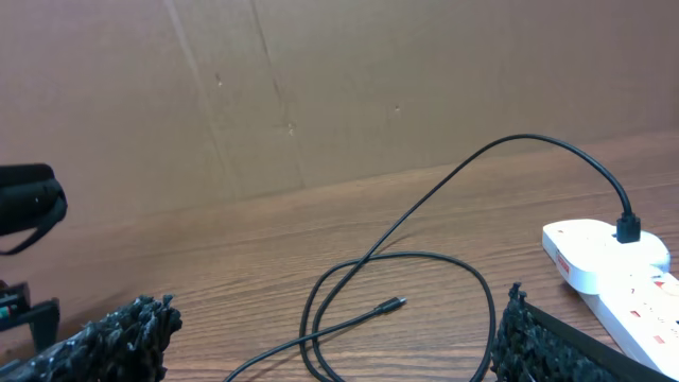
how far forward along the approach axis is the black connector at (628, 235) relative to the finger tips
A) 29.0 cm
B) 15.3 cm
B)
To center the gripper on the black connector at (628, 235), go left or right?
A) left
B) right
B)
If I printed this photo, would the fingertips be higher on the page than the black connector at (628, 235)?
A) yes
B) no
B)
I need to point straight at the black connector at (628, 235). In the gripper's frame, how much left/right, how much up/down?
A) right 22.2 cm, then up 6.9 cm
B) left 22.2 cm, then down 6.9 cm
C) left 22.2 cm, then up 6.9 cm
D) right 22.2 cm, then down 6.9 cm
D)
